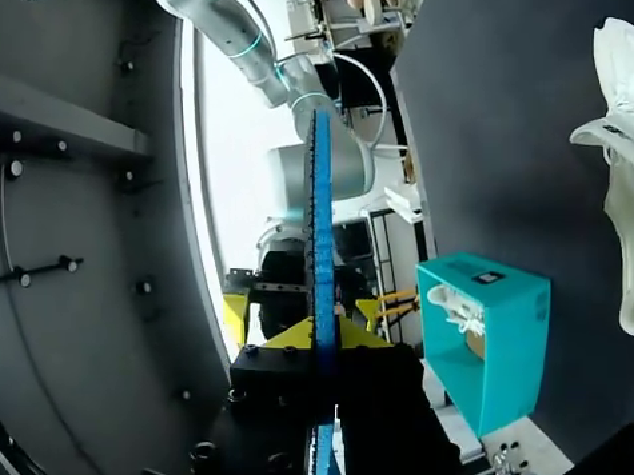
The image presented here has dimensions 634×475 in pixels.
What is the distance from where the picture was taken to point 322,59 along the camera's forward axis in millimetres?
2897

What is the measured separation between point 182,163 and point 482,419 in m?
3.300

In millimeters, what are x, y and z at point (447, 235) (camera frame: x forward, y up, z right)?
(779, 0, 389)

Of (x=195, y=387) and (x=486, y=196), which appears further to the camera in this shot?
(x=195, y=387)

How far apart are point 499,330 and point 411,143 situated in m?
0.749

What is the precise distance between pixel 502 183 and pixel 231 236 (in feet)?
10.393

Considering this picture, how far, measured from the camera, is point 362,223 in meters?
2.773

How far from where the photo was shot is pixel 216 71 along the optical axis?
3.059m

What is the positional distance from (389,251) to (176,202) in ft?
8.286

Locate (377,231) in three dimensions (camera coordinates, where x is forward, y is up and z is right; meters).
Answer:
(3.181, 0.064, 0.686)

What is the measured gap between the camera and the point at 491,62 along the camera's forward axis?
35.4 centimetres

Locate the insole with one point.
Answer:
[322, 244]

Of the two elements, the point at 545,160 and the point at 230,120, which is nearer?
the point at 545,160

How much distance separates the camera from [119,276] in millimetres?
2381

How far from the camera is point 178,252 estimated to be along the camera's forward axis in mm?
3001

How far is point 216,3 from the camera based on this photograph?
1.089ft

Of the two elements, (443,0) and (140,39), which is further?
(140,39)

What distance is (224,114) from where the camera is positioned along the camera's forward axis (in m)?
3.122
